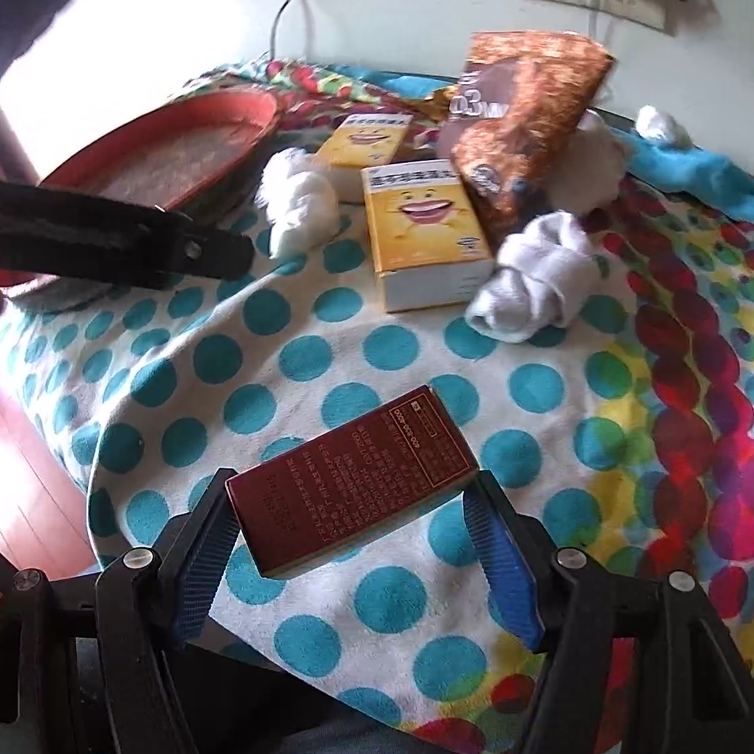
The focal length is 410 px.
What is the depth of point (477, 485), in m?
0.097
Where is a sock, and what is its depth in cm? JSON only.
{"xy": [535, 274], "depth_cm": 15.5}
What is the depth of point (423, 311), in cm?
19.3
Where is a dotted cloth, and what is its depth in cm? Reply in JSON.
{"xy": [287, 357], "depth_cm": 18.9}
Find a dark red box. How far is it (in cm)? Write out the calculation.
Position in the image: (347, 486)
Opposite edges: (243, 536), (460, 431)
Apparent span = sqrt((460 - 243)^2 + (536 - 431)^2) = 241 px
Real span: about 6.1 cm
Distance = focal length * real span / apparent span = 410 * 6.1 / 241 = 10.4 cm
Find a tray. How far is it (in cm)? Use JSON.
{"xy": [195, 144], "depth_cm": 36.1}
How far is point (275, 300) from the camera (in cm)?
20.5
